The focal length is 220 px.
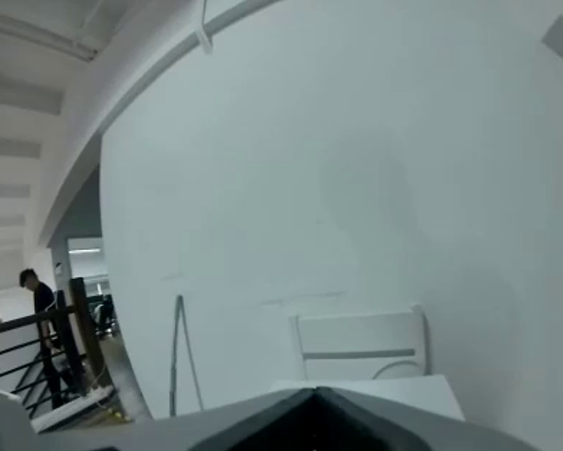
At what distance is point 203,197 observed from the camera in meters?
0.78

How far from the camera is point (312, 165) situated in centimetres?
60.6

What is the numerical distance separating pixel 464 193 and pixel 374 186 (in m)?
0.22

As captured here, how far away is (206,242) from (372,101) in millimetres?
673

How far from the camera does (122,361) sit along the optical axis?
2083 millimetres

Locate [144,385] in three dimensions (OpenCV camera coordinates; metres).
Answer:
(-0.875, 0.888, 0.989)

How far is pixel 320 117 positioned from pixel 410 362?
2.295 feet

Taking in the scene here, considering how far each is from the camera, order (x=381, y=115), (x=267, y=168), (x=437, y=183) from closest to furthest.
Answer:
(x=437, y=183) < (x=381, y=115) < (x=267, y=168)

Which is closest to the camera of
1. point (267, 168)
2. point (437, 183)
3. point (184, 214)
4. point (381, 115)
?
point (437, 183)

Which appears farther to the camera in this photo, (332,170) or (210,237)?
(210,237)

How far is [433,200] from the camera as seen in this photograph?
454 millimetres

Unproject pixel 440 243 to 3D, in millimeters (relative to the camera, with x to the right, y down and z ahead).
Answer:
(373, 26, 434)

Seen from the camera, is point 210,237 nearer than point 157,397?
Yes

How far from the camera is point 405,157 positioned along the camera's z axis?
496mm

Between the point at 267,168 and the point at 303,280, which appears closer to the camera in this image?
the point at 303,280

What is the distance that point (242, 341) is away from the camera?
2.181ft

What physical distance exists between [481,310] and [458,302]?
6.7 centimetres

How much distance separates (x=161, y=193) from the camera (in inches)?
35.59

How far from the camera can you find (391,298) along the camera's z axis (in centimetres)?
46.9

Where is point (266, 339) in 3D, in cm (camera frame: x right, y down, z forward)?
(-5.6, 35.4, 62.1)

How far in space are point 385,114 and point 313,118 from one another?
0.20 metres

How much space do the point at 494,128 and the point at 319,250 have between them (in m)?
0.57

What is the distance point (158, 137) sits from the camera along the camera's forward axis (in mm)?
958
